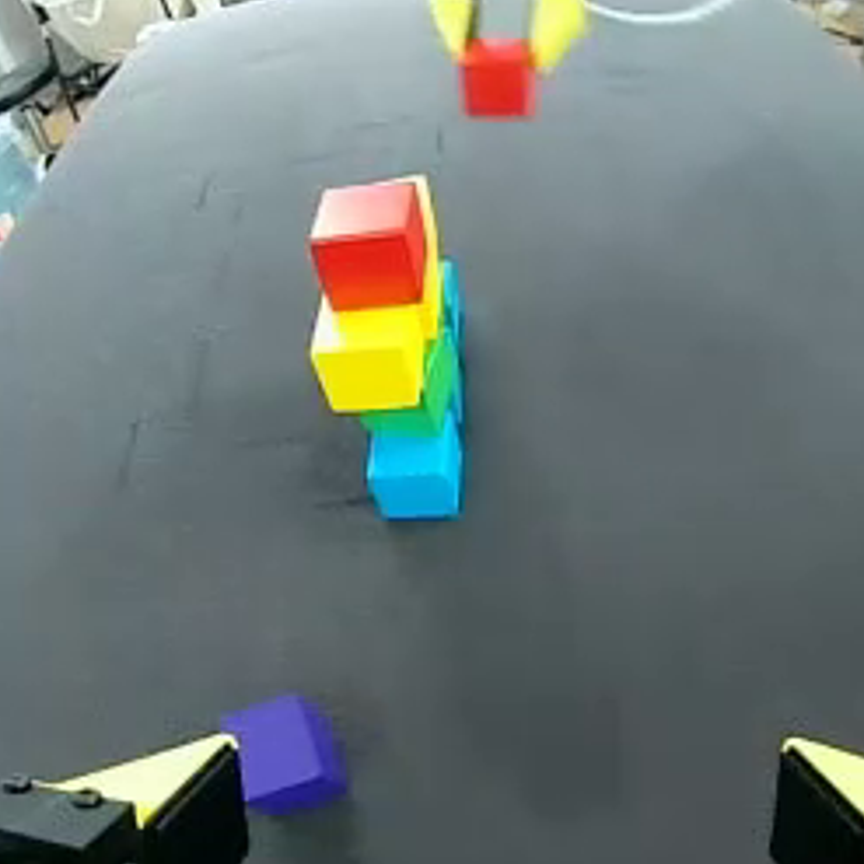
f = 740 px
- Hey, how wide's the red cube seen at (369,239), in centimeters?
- approximately 3.4 centimeters
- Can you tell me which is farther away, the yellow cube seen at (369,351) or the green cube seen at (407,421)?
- the green cube
